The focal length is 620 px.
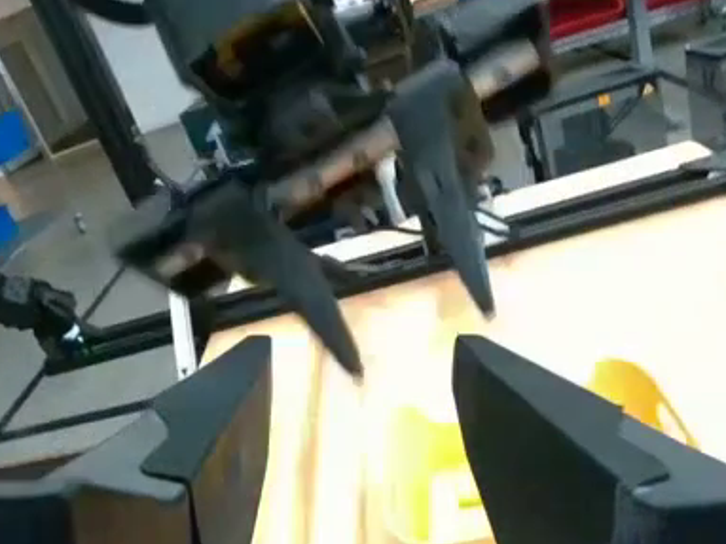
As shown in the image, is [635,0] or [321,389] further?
[635,0]

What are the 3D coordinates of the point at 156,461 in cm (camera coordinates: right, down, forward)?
(-2.1, 1.9, 6.0)

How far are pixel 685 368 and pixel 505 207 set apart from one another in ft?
1.30

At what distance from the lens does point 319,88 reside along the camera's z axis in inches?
8.59

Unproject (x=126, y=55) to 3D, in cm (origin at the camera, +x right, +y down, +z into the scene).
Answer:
(-207.1, -188.7, 509.6)

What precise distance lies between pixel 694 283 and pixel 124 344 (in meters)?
0.75

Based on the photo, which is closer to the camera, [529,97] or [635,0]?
[529,97]

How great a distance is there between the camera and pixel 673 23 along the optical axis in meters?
3.84

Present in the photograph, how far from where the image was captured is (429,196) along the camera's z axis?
0.663 ft

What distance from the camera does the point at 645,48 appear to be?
3086mm

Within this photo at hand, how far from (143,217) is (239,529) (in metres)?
0.18

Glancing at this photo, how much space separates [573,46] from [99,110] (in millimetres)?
3647

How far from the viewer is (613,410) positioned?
0.08 metres

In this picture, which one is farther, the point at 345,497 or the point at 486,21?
the point at 345,497

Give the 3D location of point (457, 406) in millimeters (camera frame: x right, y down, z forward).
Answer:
(16, 23, 106)

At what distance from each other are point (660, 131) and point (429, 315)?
2135mm

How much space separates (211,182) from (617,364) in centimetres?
36.7

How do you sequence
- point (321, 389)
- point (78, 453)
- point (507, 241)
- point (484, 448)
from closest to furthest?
1. point (484, 448)
2. point (321, 389)
3. point (507, 241)
4. point (78, 453)

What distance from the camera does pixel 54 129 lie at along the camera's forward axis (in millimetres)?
4685

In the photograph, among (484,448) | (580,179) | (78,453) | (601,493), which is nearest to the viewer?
(601,493)

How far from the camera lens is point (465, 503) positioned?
485mm

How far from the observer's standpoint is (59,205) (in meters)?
4.62

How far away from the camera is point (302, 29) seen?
199 mm
